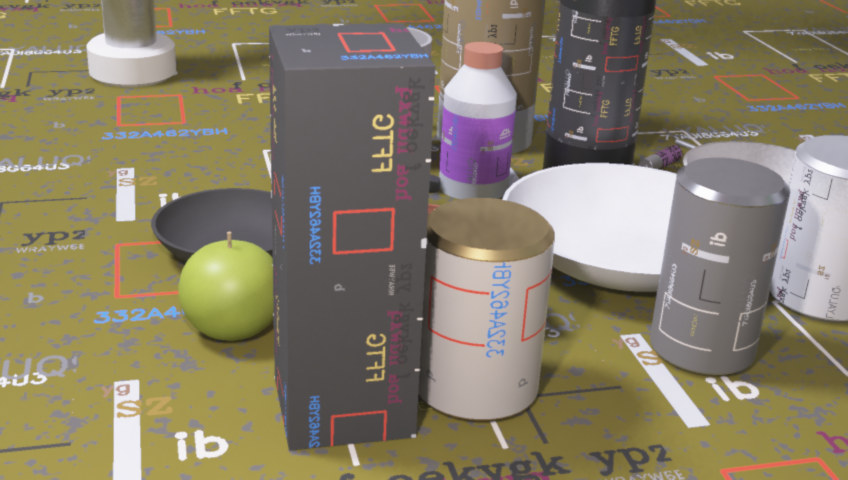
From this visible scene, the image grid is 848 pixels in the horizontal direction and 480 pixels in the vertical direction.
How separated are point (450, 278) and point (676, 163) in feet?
1.51

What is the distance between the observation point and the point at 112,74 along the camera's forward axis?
109.3 centimetres

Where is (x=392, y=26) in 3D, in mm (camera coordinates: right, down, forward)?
(-16, -110, 569)

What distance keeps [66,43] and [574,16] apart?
623 millimetres

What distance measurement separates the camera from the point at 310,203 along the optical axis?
0.53 meters

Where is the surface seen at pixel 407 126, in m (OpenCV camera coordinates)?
(-0.008, -0.054, 0.527)

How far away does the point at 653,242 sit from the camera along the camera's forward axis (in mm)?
836

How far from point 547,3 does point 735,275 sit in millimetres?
892

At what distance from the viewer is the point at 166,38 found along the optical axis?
1.14 m

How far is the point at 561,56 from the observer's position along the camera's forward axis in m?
0.89

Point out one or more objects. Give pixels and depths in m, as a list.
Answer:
- battery [662, 158]: 0.967 m
- box [348, 228]: 0.544 m

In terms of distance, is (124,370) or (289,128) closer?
(289,128)

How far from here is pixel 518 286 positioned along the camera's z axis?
0.59 m

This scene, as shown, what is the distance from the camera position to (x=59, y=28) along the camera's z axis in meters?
1.27

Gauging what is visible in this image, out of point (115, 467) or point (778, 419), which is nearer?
point (115, 467)

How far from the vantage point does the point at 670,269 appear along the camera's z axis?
0.67 meters

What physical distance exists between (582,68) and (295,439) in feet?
1.38
